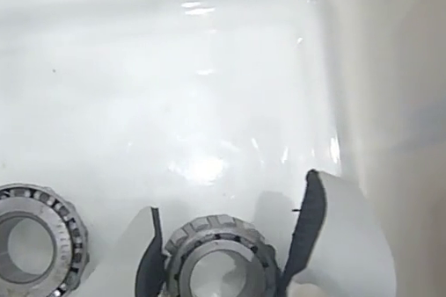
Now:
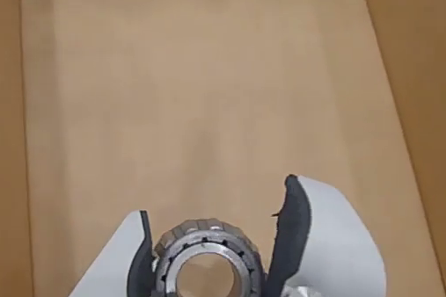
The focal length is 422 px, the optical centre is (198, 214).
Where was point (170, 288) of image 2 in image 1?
moved
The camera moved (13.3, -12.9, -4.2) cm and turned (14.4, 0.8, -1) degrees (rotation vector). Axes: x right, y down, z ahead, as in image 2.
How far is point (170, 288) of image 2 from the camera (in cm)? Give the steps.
Same point in image 1: it moved, so can't triangulate
Depth: about 12.2 cm
